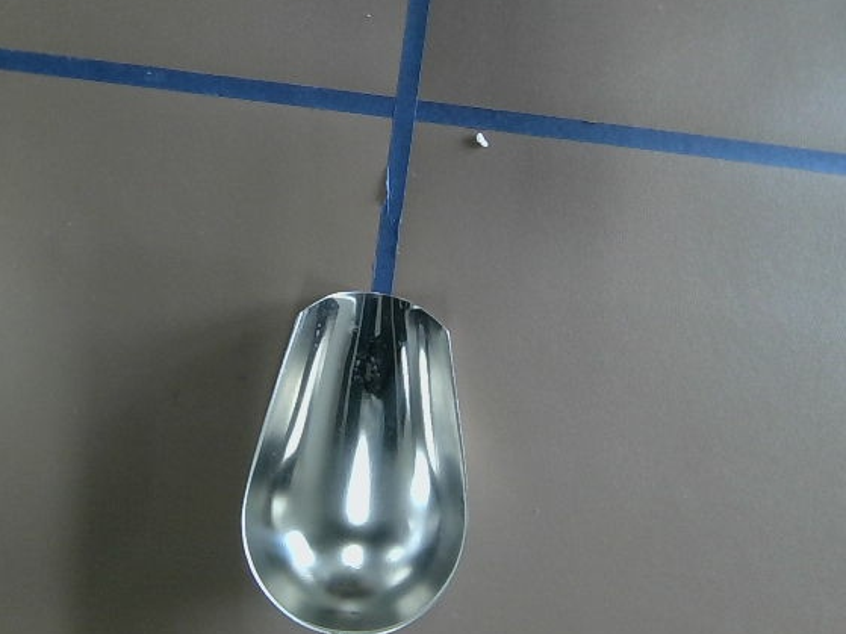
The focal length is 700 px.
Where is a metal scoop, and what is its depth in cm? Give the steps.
Position in the image: (353, 519)
Opposite edges: (248, 478), (463, 478)
Size in the image = 463 - 248 = 215 px
Real size ≈ 9.6 cm
Depth = focal length · real size / size in the image = 700 · 9.6 / 215 = 31.3 cm
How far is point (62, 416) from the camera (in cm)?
33.8
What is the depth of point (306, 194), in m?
0.334
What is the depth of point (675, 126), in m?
0.334
